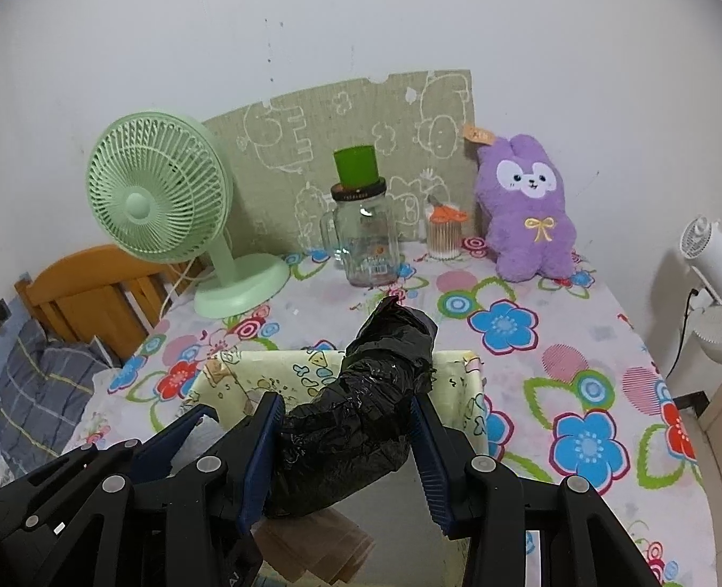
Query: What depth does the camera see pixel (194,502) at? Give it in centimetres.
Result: 5.6 centimetres
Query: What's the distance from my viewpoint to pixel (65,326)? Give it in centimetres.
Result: 81.9 centimetres
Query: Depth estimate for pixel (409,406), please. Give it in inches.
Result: 4.2 inches
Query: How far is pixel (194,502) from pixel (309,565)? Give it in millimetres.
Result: 61 millimetres
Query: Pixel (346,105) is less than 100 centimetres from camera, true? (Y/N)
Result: Y
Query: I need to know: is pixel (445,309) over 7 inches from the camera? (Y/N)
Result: Y
